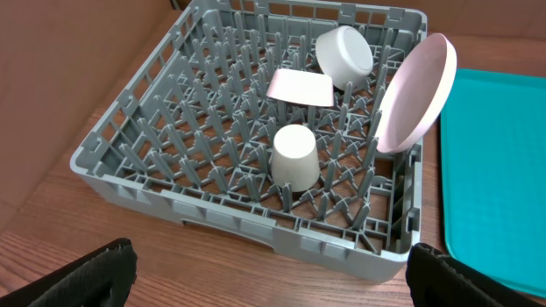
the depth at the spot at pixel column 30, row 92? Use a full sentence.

From where the picture was taken, the spot at pixel column 30, row 92 is about 48.0 cm away.

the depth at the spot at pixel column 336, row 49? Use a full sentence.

From where the picture was taken, the spot at pixel column 336, row 49 is about 48.4 cm away.

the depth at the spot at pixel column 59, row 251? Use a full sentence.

From where the picture was taken, the spot at pixel column 59, row 251 is about 45.0 cm away.

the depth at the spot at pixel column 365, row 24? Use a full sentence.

From where the picture was taken, the spot at pixel column 365, row 24 is about 59.9 cm away.

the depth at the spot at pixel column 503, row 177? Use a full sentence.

From where the picture was taken, the spot at pixel column 503, row 177 is about 45.8 cm away.

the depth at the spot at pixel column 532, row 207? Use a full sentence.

From where the picture was taken, the spot at pixel column 532, row 207 is about 42.9 cm away.

